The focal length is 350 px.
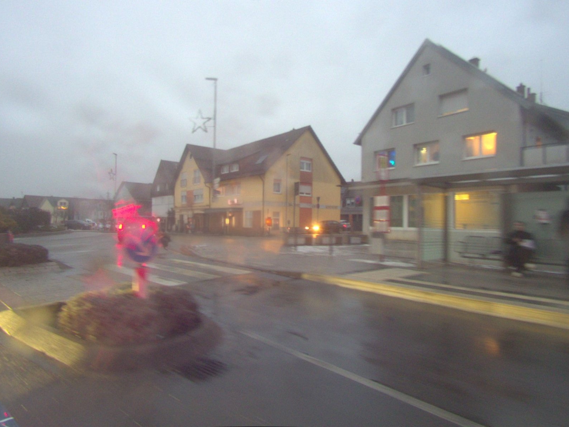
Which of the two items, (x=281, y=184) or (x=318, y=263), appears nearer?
(x=318, y=263)

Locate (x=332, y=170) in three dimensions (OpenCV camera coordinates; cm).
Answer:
(592, -516, 4452)

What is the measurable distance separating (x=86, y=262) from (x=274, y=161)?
96.0ft

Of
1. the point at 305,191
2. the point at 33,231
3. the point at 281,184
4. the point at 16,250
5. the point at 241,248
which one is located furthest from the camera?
the point at 305,191

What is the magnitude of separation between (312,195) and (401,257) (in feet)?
102

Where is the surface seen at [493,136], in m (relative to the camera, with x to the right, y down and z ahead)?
(11.60, -4.19, 20.71)

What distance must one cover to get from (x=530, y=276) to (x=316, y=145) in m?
35.7

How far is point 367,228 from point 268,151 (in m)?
18.7

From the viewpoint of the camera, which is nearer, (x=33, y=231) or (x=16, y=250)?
(x=16, y=250)

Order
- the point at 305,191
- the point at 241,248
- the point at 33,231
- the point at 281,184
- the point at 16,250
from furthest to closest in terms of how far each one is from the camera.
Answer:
the point at 305,191
the point at 281,184
the point at 33,231
the point at 241,248
the point at 16,250

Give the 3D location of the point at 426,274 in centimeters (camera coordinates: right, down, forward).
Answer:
(341, 142, 884)

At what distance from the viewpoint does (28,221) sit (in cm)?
2068

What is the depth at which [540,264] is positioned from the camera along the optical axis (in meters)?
8.05

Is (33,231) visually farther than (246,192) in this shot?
No

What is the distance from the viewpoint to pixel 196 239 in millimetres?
28314

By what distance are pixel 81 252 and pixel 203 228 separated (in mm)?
16027

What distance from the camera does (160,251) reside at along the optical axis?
4.37 metres

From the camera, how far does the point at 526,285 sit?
6916 mm

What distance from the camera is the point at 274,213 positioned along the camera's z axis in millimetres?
38200

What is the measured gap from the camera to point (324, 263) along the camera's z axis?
32.3ft

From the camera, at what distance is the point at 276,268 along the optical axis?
9512 millimetres

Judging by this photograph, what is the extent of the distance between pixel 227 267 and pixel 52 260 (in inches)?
192

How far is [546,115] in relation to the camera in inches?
831
